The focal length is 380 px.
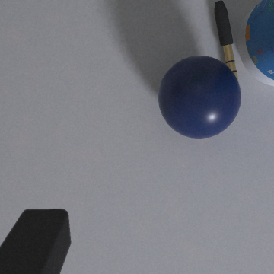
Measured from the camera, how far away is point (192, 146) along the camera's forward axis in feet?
0.89

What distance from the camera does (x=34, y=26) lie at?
0.26m

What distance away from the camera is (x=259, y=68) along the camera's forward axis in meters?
0.26

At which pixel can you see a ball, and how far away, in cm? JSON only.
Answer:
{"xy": [199, 97], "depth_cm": 21.8}

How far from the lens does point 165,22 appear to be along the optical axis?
0.27m

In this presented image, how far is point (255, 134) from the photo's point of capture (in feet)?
0.91

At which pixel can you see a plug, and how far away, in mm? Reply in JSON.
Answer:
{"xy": [224, 34], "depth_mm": 267}

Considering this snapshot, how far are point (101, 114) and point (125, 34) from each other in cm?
5.9

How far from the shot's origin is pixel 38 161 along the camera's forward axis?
25.9 cm

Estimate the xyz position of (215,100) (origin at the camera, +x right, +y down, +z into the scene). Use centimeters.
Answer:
(4.6, -2.2, 21.9)

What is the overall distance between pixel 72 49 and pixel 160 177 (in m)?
0.11

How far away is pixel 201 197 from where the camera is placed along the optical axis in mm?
271

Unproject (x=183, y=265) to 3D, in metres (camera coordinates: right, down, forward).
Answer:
(0.033, 0.092, 0.268)

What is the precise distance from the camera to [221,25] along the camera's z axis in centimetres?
26.8
